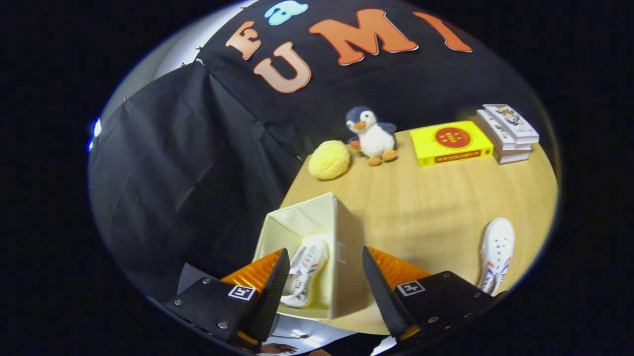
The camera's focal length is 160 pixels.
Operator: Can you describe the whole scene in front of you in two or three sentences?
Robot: A light wooden table stands against a black cloth backdrop with large letters on it, including U, M and I. On the table are a plush penguin, a fluffy yellow ball, a bright yellow box-like item with a red design, a stack of books and a white shoe. In front, between the two gripper fingers, is a cream-coloured bin with another white shoe inside.
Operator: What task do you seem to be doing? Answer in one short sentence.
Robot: I seem to be moving a pair of white shoes into or out of a cream bin.
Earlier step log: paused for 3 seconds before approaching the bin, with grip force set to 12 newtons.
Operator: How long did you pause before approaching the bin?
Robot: 3 seconds
Operator: how much further back is the counter seen at (426, 207) compared to the box seen at (347, 247)
Measure in inches. Roughly is fine. Tell me briefly.
Robot: Just about 3 inches.
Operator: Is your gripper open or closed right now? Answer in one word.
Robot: Open
